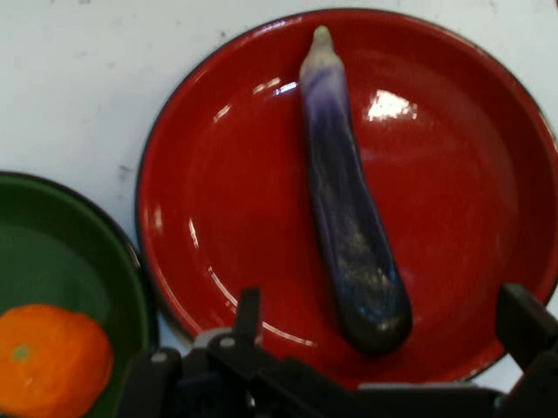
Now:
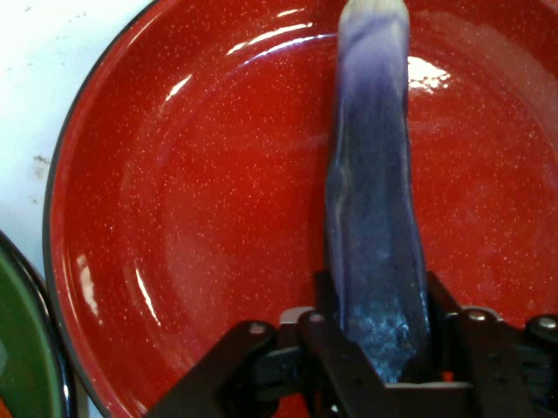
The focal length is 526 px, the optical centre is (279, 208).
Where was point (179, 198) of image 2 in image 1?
[220, 192]
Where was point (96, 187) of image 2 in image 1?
[166, 184]
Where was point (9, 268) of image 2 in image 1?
[112, 236]
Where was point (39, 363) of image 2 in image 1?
[132, 297]
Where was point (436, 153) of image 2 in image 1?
[397, 159]
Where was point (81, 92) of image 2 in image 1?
[157, 121]
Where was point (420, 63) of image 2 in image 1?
[386, 97]
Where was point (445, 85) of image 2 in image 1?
[404, 112]
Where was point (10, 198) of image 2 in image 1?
[104, 194]
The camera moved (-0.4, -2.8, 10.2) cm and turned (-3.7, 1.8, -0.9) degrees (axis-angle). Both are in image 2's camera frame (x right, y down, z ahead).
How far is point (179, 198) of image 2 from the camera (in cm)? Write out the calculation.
Same point in image 1: (220, 192)
Lens distortion: small
Without the rotation = (220, 192) rotated by (3.7, -1.8, 0.9) degrees = (203, 157)
Disparity in y = 157 - 198 = -41 px
Pixels from centre = 157 - 208 = -51 px
Depth = (focal length × move down - pixels from centre × move ahead) / disparity = (526 × (-2.8) - (-51) × 10.2) / (-41) = (-1472.8 - (-520.2)) / (-41) = -952.6 / (-41) = 23.2 cm
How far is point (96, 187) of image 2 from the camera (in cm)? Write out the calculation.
Same point in image 1: (166, 184)
Lens distortion: small
Without the rotation = (166, 184) rotated by (3.7, -1.8, 0.9) degrees = (149, 148)
Disparity in x = 149 - 96 = 53 px
Pixels from centre = 149 - 279 = -130 px
Depth = (focal length × move right - pixels from centre × move ahead) / disparity = (526 × (-0.4) - (-130) × 10.2) / 53 = (-210.4 - (-1326)) / 53 = 1115.6 / 53 = 21.0 cm
